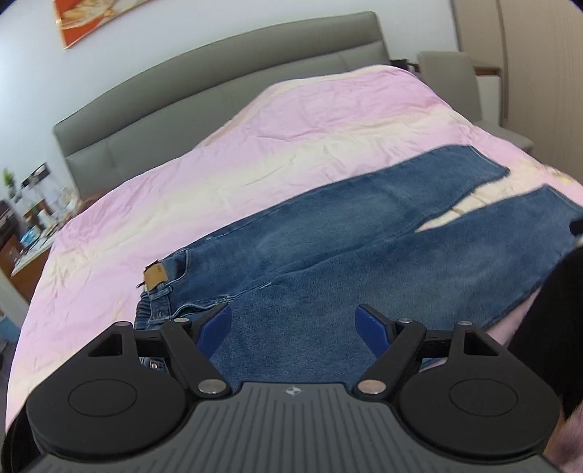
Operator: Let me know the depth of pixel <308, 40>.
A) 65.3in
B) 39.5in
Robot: B) 39.5in
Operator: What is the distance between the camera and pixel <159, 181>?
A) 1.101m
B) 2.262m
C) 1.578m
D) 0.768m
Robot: D) 0.768m
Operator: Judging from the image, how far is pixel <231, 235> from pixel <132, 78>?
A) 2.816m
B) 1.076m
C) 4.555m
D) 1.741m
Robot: B) 1.076m
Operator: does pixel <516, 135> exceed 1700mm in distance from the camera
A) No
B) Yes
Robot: A) No
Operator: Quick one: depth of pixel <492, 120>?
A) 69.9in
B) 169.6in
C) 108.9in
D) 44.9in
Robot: D) 44.9in
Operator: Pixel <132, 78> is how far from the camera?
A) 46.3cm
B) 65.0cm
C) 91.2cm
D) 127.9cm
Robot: C) 91.2cm
